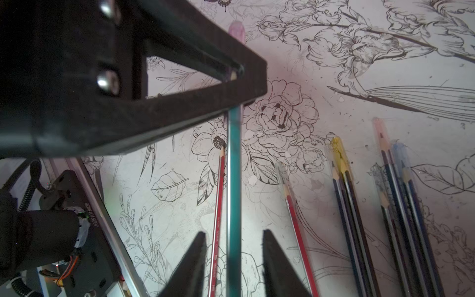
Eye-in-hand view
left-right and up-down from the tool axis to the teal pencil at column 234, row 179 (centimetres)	left: 0.0; up: 2.8
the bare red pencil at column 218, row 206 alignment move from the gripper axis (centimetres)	left: 1.9; down: 6.5
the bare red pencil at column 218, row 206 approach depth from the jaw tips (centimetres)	9.0
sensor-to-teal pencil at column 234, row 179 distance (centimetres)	9.7
